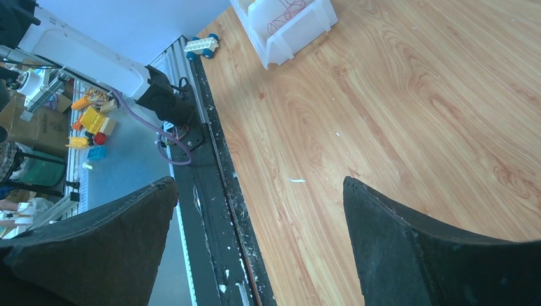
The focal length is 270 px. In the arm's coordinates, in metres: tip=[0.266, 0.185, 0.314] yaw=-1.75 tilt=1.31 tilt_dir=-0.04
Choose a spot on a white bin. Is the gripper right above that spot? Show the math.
White bin: pixel (299, 23)
Spot straight below the gripper: (362, 235)
Error right in the image: about -0.049 m
Error up in the image: about 0.373 m
Image right, in the arm's axes = (cos(yaw), sin(yaw)) = (cos(-1.75), sin(-1.75)) = (-0.178, -0.984)
Image up, in the arm's axes = (-sin(yaw), cos(yaw)) = (0.984, -0.178)
Move = error right * image right + error up * image up = -0.049 * (-0.178, -0.984) + 0.373 * (0.984, -0.178) = (0.376, -0.018) m
Target = tip + move = (0.266, 0.185) + (0.376, -0.018) = (0.642, 0.167) m
Length of the move = sqrt(0.376^2 + (-0.018)^2) = 0.376 m
Lined up (within 0.02 m)? 0.376 >= 0.02, so no
